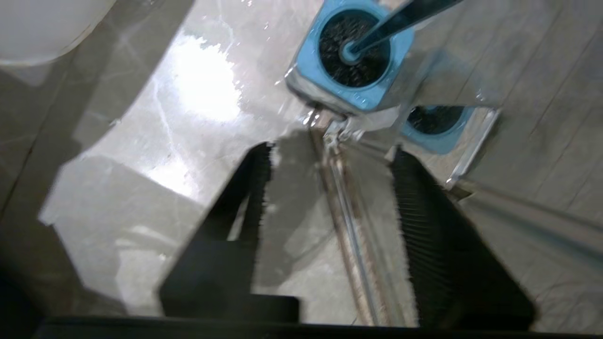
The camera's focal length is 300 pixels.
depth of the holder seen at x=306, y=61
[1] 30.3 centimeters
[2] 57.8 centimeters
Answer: 1
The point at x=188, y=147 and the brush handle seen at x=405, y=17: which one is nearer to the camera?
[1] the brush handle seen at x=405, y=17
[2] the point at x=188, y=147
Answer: 1
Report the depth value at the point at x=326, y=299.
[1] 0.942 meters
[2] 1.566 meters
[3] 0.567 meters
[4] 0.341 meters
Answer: 3
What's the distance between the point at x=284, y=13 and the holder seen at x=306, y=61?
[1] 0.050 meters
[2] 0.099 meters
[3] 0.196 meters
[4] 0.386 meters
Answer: 3
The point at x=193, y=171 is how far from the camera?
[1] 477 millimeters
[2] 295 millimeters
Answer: 1
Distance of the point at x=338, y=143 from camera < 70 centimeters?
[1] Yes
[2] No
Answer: 1
